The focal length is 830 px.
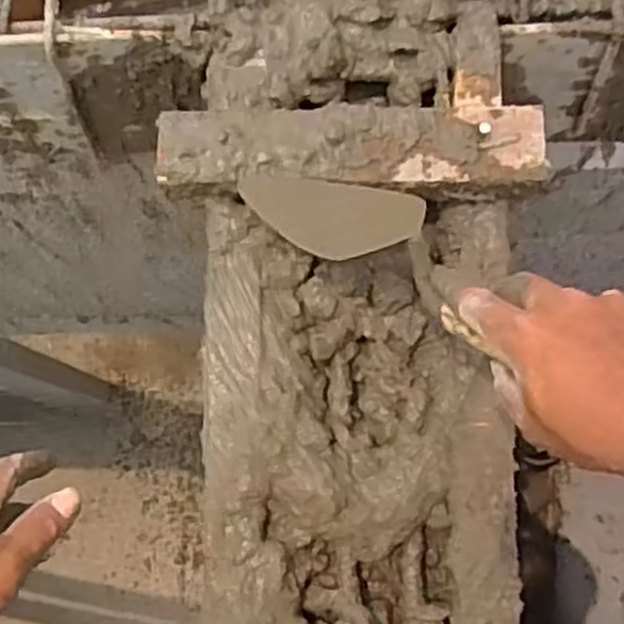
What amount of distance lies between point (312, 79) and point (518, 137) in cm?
16.2

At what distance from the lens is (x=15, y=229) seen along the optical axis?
108.8cm

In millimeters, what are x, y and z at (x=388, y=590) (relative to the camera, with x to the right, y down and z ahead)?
(56, 209, 619)

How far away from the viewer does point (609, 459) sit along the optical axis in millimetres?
396

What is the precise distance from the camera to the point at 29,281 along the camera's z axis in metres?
1.379

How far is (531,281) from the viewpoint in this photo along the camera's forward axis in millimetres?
461

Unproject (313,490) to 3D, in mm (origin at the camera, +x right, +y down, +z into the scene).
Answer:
(0, 122, 563)

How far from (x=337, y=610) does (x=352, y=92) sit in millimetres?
390

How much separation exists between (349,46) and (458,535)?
364 mm

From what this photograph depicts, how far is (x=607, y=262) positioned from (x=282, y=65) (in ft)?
2.845

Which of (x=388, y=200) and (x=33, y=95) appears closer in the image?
(x=388, y=200)

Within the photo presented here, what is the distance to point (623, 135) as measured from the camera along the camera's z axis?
0.795 m

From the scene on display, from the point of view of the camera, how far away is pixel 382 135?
1.897ft

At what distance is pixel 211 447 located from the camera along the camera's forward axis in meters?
0.582

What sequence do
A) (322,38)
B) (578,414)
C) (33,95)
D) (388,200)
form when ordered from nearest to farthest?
(578,414) < (388,200) < (322,38) < (33,95)

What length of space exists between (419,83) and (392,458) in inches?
10.98

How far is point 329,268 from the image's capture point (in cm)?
59.1

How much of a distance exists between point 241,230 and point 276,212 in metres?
0.065

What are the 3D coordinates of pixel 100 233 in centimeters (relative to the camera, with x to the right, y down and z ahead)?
(-28.9, -10.6, 111.6)

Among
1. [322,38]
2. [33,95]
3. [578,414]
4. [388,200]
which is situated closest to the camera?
[578,414]

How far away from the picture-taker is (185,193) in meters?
0.591

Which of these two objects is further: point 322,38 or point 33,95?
point 33,95
